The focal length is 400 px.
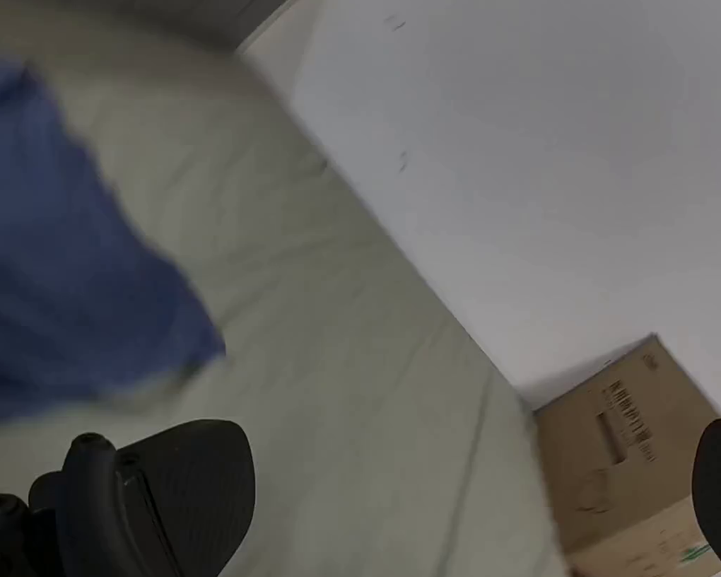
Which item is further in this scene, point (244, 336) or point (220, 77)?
point (220, 77)

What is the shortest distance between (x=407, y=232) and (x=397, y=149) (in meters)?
0.24

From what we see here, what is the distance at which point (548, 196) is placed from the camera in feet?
3.30

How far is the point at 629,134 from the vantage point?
0.87 meters

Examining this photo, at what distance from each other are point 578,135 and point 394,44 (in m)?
0.57

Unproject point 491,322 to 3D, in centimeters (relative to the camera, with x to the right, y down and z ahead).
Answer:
(39.7, 10.9, 118.8)

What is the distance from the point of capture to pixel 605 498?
2.517 feet

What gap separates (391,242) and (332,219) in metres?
0.28

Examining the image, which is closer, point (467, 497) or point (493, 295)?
point (467, 497)

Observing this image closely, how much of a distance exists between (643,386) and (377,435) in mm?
885

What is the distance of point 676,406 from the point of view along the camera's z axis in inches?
31.35

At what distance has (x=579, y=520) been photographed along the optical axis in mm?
776

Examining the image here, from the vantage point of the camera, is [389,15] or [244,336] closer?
[244,336]

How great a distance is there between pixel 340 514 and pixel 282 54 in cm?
113.4

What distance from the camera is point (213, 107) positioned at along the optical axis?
0.65m

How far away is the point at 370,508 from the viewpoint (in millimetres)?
448

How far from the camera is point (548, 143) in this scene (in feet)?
3.12

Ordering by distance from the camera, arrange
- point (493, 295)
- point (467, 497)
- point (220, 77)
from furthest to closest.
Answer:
point (493, 295)
point (220, 77)
point (467, 497)

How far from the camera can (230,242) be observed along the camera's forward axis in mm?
527

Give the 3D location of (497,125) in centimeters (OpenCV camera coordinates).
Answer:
(35.7, -44.0, 97.3)

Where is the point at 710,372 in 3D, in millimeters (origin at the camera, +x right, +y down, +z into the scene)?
(1217, 358, 1048)

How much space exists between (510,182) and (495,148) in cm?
10.2

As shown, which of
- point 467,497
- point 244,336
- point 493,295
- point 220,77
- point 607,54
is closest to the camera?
point 244,336
